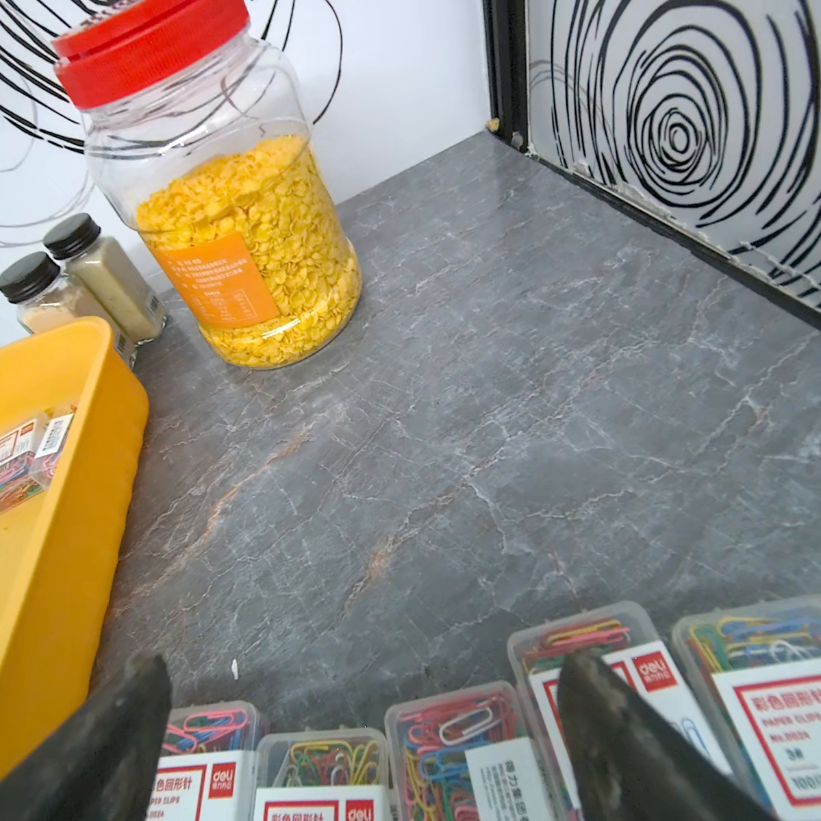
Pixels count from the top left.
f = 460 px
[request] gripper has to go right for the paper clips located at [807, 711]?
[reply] yes
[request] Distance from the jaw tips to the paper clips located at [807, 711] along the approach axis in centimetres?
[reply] 2.5 cm
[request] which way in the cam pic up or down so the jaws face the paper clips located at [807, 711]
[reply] down
